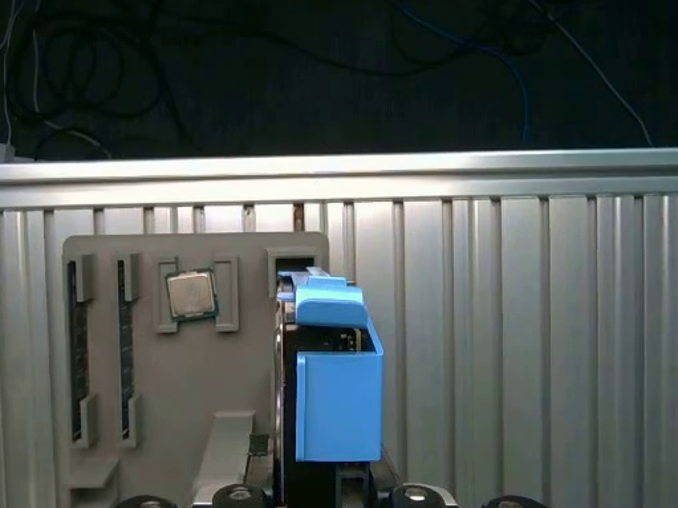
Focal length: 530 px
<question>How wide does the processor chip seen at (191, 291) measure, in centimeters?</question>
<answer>approximately 3.4 cm</answer>
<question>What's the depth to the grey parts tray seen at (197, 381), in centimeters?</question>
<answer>approximately 41.2 cm</answer>
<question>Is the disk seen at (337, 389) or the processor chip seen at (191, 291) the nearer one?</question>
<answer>the disk</answer>
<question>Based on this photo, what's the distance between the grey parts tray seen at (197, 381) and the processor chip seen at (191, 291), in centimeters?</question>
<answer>approximately 7.3 cm</answer>
